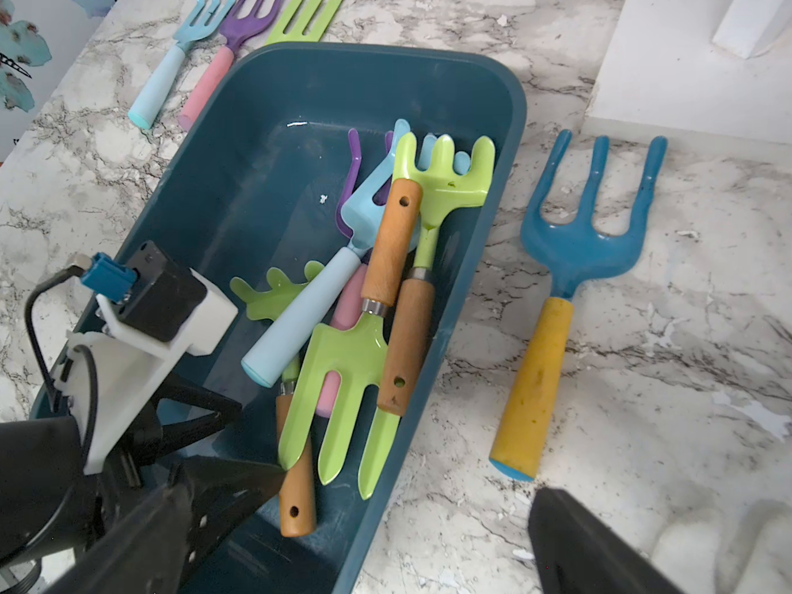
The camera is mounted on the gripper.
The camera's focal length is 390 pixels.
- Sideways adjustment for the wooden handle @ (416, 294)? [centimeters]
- 4.1 cm right.
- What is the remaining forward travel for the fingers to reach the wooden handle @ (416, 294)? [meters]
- Approx. 0.154 m.
